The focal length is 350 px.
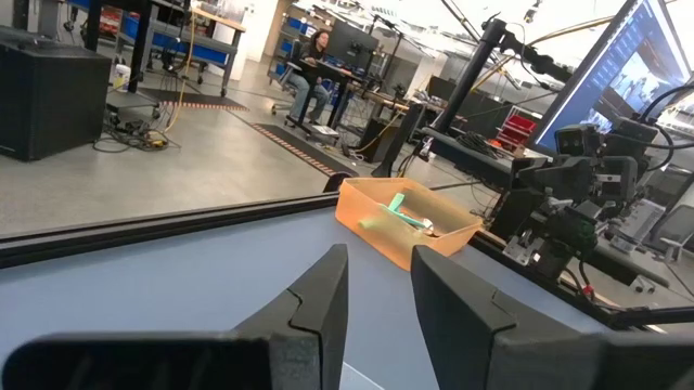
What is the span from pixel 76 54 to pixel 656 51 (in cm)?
259.2

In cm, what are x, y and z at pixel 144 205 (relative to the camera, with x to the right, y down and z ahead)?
(-114.6, 3.7, 194.8)

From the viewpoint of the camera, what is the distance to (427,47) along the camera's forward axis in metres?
4.756

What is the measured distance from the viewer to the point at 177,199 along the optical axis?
7.017 feet

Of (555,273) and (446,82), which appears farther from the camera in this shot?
(446,82)

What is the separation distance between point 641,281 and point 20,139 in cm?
271.1

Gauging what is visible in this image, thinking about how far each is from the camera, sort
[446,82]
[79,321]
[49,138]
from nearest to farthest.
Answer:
1. [79,321]
2. [49,138]
3. [446,82]

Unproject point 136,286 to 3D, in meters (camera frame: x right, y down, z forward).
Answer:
(-0.186, 0.077, 0.304)

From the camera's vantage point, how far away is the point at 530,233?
717 mm

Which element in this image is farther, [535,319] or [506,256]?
[506,256]

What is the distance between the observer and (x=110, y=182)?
2.013 m

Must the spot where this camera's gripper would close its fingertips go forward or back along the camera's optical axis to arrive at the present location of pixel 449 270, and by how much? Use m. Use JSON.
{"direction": "back", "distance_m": 0.024}

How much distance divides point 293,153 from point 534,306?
350.8 cm

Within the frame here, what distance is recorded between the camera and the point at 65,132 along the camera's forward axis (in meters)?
2.040

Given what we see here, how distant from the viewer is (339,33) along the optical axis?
14.253ft

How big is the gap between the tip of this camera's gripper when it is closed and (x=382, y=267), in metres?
0.400

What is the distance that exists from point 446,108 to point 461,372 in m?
1.231

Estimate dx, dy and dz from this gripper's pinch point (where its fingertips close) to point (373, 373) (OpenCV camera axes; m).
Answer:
(0.011, 0.139, 0.206)

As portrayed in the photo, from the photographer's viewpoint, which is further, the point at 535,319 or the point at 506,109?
the point at 506,109

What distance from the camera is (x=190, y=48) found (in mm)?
3460

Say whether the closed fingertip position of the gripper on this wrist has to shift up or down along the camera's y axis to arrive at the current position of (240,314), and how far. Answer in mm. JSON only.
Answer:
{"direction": "down", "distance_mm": 87}

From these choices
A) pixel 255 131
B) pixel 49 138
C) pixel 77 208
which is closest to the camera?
pixel 77 208

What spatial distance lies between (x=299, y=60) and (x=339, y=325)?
488.0 cm

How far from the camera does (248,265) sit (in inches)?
15.33

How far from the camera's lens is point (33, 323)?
0.241 m

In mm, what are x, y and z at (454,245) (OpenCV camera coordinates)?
(182, 81, 608)

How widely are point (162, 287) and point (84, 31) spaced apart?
324.1 centimetres
